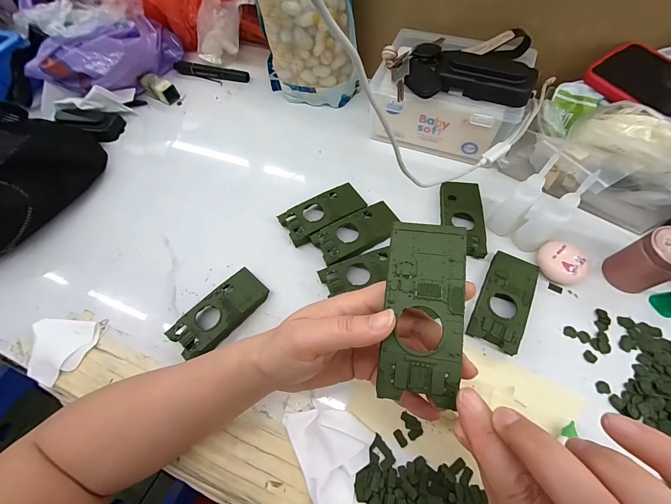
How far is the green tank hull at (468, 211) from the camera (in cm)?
36.8
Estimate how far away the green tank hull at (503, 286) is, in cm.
31.9
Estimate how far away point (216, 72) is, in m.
0.526
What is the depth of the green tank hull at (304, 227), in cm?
38.3
